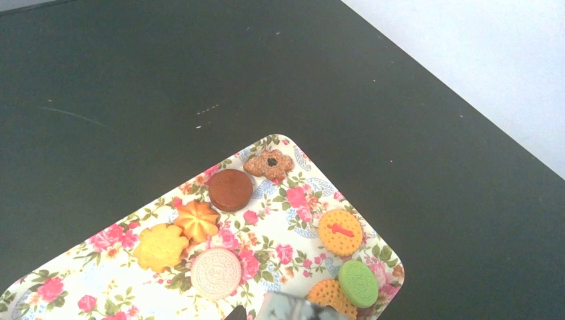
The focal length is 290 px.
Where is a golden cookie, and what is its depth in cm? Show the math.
Location: (163, 243)
Edge pixels: (150, 228), (170, 266)
Span in the image = √((170 - 150)² + (266 - 228)²) = 43 px
True span ≈ 3.9 cm
Distance from the camera = focal length × true span / span in the image = 290 × 3.9 / 43 = 26.3 cm
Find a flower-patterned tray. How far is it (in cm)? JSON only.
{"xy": [90, 285], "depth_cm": 23.8}
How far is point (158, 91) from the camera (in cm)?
35.6
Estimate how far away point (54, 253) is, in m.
0.25
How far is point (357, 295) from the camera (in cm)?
26.5
